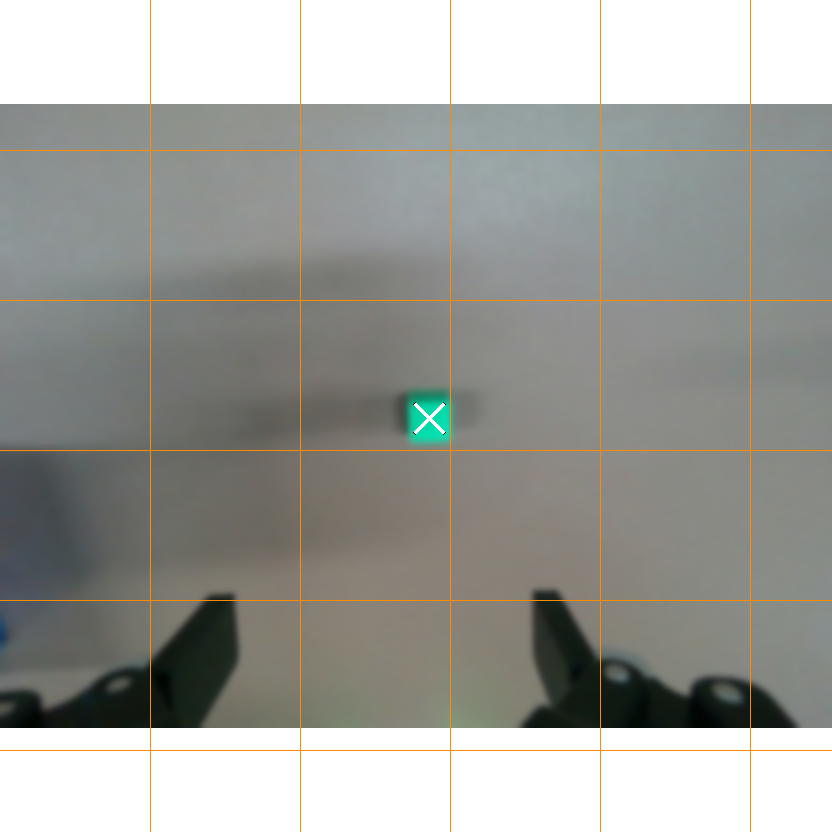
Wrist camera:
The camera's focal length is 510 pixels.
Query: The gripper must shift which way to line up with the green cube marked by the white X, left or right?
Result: Right
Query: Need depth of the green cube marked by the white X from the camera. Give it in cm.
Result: 42.1 cm
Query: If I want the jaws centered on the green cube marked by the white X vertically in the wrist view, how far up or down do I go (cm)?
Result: 3.0 cm up
